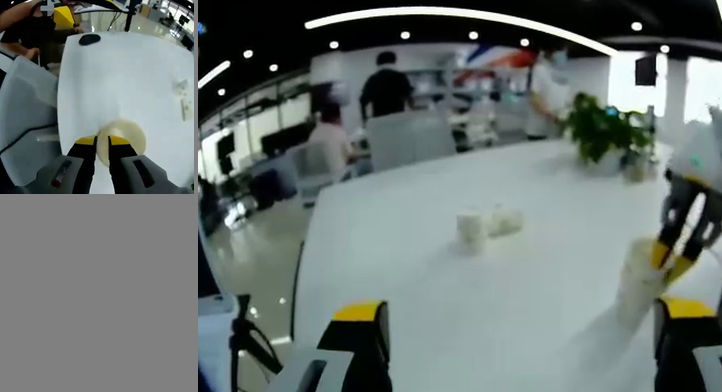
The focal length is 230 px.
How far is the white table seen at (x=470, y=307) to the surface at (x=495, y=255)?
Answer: Close to 5.3 inches.
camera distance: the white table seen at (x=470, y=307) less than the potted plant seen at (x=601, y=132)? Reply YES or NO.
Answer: YES.
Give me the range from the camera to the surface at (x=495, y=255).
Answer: 17.4 inches from the camera.
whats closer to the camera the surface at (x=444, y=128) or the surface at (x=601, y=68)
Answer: The surface at (x=444, y=128) is closer to the camera.
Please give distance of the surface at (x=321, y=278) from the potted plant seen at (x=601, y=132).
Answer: Looks like 36.9 inches.
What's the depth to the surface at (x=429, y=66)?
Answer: That's 185.1 inches.
